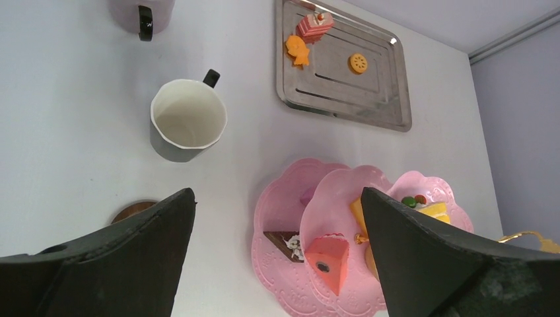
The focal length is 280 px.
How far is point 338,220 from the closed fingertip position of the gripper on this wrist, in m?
0.26

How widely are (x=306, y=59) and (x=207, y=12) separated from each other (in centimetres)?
19.2

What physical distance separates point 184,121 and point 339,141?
29.2 centimetres

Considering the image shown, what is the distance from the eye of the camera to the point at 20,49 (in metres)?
0.35

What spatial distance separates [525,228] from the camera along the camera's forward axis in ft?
2.49

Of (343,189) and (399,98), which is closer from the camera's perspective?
(343,189)

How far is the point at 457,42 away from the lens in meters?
0.82

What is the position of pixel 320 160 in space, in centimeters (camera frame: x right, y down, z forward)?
(6.9, 0.2, 49.6)

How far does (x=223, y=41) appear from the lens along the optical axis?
0.48 metres

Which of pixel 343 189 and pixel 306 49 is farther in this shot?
pixel 306 49

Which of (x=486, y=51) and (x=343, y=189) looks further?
(x=486, y=51)

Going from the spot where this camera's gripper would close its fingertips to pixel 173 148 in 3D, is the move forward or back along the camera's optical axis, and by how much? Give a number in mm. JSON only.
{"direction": "forward", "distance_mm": 166}

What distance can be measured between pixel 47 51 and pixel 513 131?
1053 mm

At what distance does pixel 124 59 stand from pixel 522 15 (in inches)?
36.79

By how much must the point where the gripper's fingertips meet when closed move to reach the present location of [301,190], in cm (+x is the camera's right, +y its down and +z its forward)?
(3.5, 3.4, 32.9)

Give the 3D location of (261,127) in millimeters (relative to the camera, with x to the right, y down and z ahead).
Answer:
(-34, -55, 482)

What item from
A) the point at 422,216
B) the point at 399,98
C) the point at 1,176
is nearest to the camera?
the point at 422,216

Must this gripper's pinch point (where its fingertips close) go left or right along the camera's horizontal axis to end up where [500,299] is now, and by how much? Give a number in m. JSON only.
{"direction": "right", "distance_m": 0.047}

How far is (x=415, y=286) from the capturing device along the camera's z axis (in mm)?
91

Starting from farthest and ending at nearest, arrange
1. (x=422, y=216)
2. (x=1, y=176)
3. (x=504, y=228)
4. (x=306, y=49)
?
(x=504, y=228) → (x=306, y=49) → (x=1, y=176) → (x=422, y=216)

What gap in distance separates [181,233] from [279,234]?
1.054 feet

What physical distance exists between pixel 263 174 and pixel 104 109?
24.3 cm

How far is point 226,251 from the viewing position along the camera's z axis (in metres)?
0.41

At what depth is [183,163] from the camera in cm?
41.0

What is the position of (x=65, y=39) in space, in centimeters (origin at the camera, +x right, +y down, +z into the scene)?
(-28.7, -15.9, 37.4)

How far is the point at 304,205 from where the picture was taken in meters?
0.47

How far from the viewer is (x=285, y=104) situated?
50.8 centimetres
